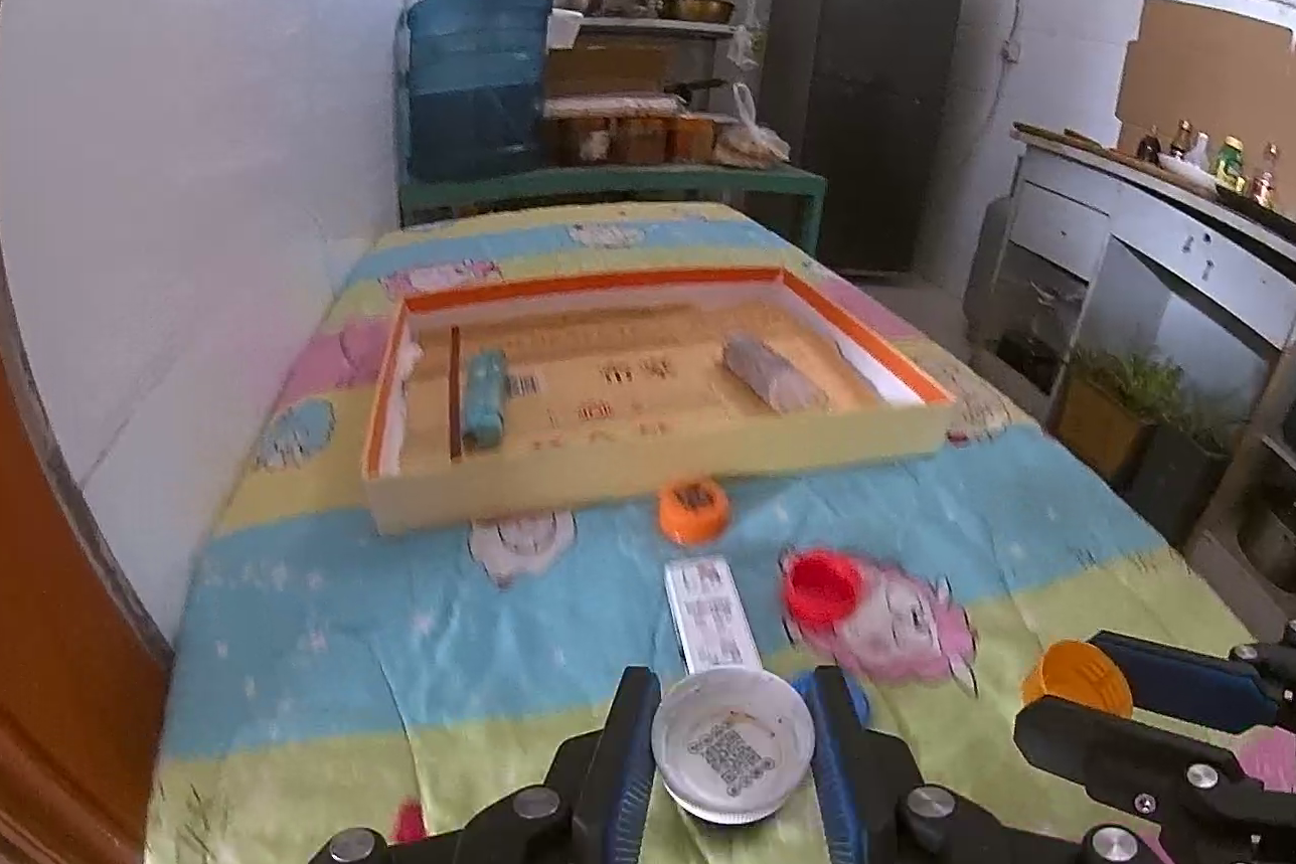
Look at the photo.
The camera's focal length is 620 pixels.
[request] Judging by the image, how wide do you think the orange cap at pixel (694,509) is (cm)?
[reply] It's about 3.0 centimetres across.
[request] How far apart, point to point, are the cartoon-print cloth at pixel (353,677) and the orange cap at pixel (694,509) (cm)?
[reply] approx 15.3 centimetres
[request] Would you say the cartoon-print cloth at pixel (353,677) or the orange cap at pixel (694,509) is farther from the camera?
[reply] It's the orange cap.
